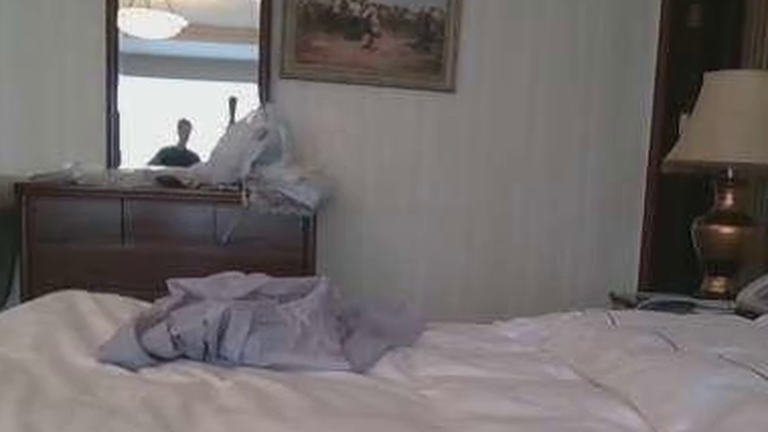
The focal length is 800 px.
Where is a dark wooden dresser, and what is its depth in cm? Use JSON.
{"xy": [122, 240], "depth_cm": 311.2}
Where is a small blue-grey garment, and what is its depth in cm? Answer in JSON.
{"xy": [234, 317], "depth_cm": 121.8}
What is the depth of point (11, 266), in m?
3.450
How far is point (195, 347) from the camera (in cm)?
120.6
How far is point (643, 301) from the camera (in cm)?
250.4
